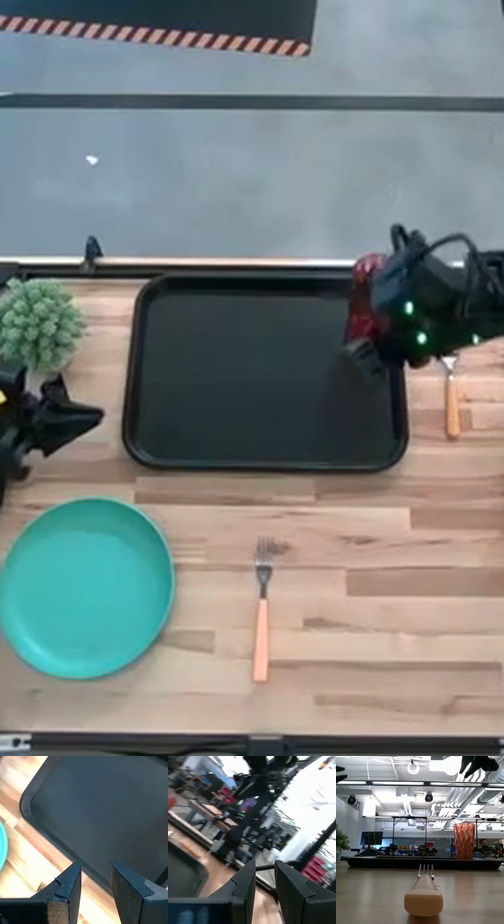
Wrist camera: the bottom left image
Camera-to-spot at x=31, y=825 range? 44.0 cm
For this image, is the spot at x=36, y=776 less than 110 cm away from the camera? yes
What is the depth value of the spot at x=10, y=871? 46.5 cm
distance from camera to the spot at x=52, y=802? 44.7 cm
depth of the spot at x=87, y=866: 39.1 cm
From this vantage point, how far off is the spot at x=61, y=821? 43.2 cm
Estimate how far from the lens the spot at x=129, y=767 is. 39.4 cm
